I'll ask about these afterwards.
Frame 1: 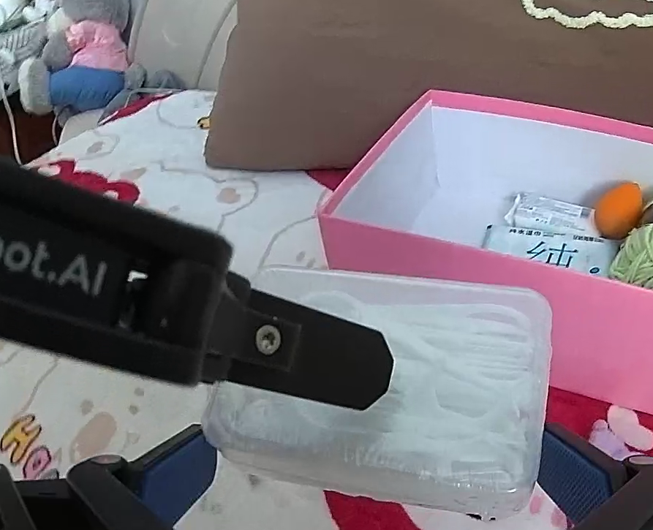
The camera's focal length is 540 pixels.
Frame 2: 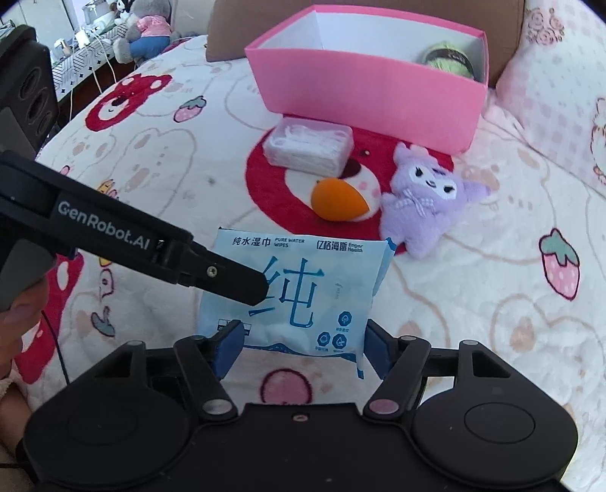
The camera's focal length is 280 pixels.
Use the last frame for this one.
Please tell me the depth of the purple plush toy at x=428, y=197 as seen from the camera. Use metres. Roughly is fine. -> 0.23 m
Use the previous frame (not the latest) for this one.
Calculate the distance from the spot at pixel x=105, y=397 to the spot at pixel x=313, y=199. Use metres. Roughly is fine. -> 0.29 m
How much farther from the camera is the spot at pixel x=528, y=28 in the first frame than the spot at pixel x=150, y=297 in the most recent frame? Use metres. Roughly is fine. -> 0.18 m
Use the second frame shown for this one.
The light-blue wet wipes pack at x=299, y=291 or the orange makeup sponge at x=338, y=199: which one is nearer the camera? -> the light-blue wet wipes pack
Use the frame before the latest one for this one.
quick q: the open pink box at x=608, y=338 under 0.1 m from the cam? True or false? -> false
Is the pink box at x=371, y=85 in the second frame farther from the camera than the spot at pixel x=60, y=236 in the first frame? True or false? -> true
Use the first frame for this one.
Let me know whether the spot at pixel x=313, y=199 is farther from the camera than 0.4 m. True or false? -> true
